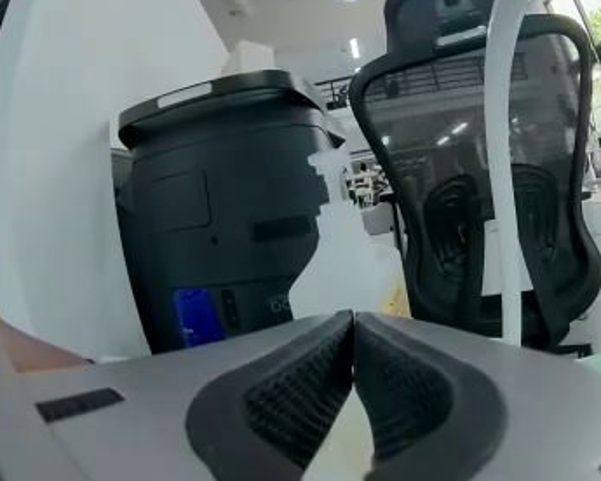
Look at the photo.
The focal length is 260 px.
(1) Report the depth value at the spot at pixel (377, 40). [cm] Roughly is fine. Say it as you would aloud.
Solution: Five hundred thirty-nine centimetres
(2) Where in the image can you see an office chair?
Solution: (478, 166)
